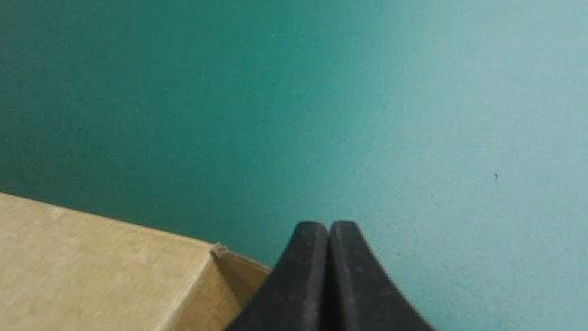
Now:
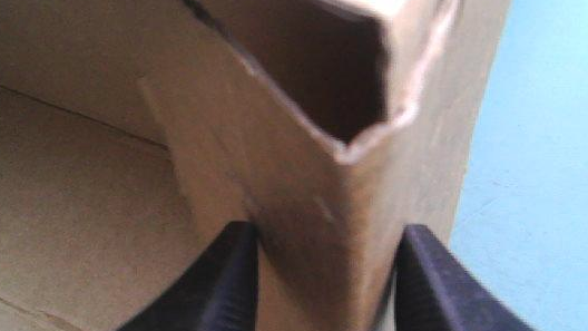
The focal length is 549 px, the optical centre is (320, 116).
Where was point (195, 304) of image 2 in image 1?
on the gripper
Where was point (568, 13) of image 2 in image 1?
[387, 91]
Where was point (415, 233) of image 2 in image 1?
on the gripper
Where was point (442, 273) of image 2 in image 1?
on the gripper
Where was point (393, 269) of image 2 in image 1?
on the gripper
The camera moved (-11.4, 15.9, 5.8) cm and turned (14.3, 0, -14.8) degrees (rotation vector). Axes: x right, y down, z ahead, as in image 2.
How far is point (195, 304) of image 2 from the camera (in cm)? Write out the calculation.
Same point in image 1: it moves with the camera, so can't triangulate
Depth by eye ≈ 8.4 cm
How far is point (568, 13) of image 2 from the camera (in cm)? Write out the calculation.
Same point in image 1: (387, 91)
Lens distortion: small
Without the rotation = (387, 91) rotated by (-14.3, 0, 14.8) degrees = (375, 247)
Parallax in y = 247 - 13 = 234 px
Pixels from centre = 247 - 116 = 131 px
Depth = (focal length × move down - pixels from centre × move ahead) / parallax = (549 × 15.9 - 131 × 5.8) / 234 = (8729.1 - 759.8) / 234 = 7969.3 / 234 = 34.1 cm
